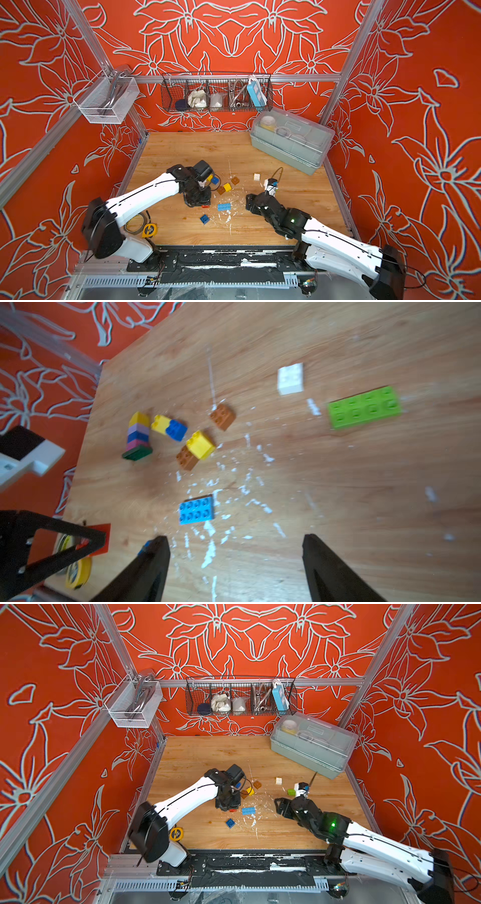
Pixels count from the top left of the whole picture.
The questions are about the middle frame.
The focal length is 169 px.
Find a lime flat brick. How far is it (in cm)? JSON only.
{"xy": [364, 407], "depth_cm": 19.3}
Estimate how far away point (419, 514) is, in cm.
15.6
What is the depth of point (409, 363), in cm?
19.1
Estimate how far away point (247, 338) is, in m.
0.333
